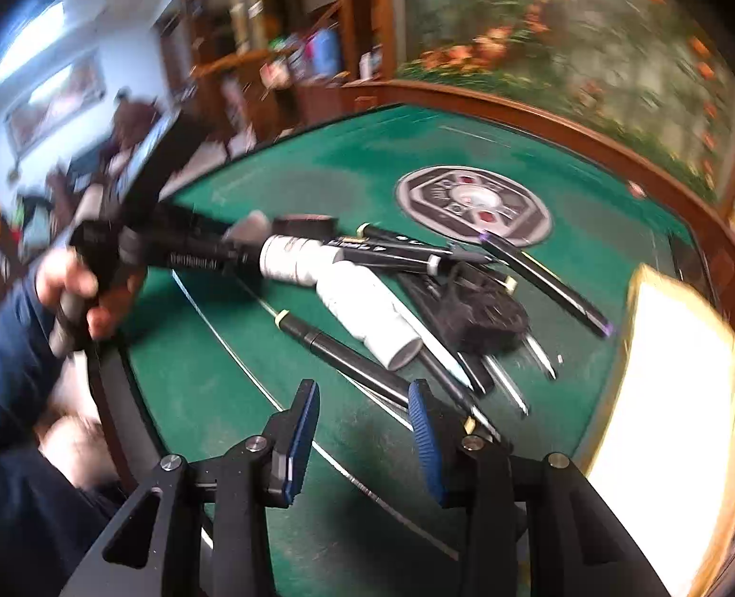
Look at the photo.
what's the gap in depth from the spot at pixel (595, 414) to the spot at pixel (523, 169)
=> 0.247m
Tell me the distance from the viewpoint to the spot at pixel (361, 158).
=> 0.415m
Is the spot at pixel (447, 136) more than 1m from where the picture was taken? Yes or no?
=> no
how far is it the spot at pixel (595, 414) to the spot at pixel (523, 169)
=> 0.391m
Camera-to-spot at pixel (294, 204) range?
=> 0.330m
